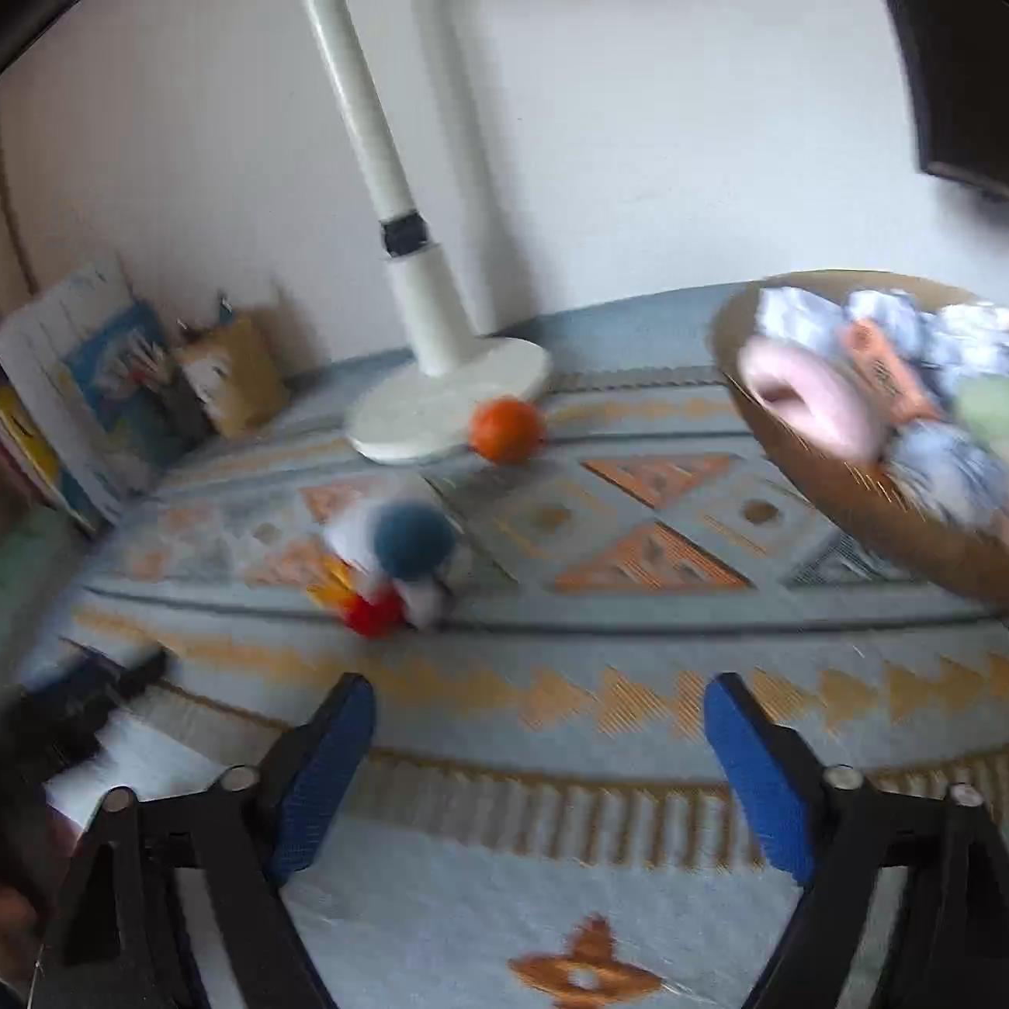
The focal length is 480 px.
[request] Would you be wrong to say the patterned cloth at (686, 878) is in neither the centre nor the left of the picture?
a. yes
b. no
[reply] b
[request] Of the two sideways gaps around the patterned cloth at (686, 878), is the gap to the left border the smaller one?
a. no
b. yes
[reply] a
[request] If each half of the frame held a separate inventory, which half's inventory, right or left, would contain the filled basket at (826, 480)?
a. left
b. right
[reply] b
